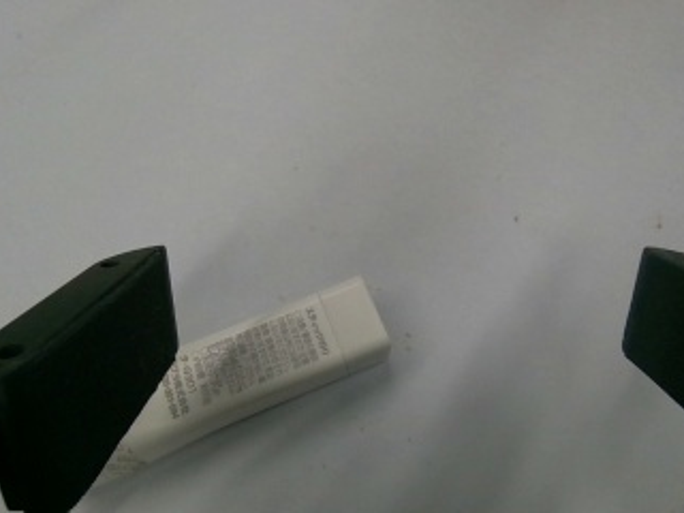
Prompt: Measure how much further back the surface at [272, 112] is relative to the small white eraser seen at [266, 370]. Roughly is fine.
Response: 5 centimeters more distance.

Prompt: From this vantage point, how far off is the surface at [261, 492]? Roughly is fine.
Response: It's about 12 centimeters away.

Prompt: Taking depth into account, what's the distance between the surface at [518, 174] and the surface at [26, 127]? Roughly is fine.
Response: Just about 17 centimeters.

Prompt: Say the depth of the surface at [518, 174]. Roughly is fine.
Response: Looks like 14 centimeters.

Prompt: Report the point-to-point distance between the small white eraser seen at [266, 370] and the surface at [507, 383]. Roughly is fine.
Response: About 6 centimeters, straight-line.

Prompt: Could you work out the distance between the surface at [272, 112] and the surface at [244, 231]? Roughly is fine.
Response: Approximately 5 centimeters.

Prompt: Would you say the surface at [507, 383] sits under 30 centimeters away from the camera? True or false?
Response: true

